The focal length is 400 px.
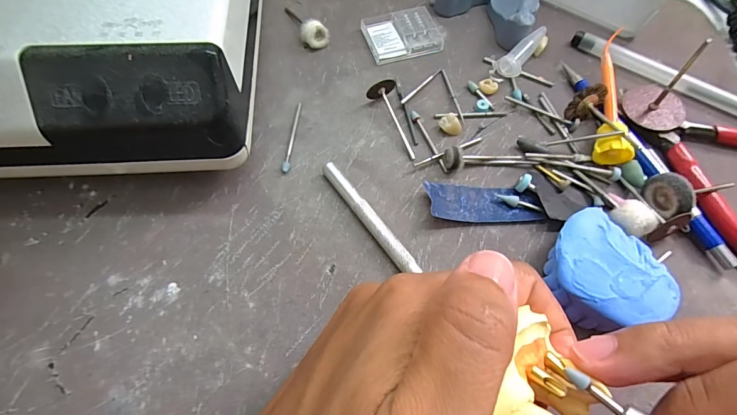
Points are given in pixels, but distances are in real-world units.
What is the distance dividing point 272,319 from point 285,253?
0.100 ft

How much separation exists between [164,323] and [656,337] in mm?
179

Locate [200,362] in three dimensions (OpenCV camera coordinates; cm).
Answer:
(-7.1, 6.5, 16.7)

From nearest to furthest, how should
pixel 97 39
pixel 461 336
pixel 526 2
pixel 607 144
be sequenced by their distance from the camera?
pixel 461 336 < pixel 97 39 < pixel 607 144 < pixel 526 2

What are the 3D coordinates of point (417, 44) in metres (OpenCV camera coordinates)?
(0.031, -0.101, 0.248)

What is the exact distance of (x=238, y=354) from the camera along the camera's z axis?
169 mm

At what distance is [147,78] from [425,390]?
0.484 feet

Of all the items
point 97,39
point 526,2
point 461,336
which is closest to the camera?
point 461,336

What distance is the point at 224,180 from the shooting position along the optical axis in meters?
0.204

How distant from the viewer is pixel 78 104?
15.4 cm

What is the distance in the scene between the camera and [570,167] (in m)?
0.215

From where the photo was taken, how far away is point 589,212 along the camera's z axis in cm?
18.7

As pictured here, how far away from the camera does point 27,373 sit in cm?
16.1

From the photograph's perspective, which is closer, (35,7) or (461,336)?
(461,336)

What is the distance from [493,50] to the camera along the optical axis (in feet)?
0.823

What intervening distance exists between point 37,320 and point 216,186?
93mm

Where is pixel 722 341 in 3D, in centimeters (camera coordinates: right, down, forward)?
(9.0, 3.4, 10.1)

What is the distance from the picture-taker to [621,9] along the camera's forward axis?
0.267 meters

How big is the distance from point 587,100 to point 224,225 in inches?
8.07

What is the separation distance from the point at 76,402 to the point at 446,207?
0.176m

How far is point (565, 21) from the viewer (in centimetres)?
26.9

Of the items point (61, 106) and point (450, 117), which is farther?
point (450, 117)

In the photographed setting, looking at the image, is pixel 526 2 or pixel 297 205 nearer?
pixel 297 205
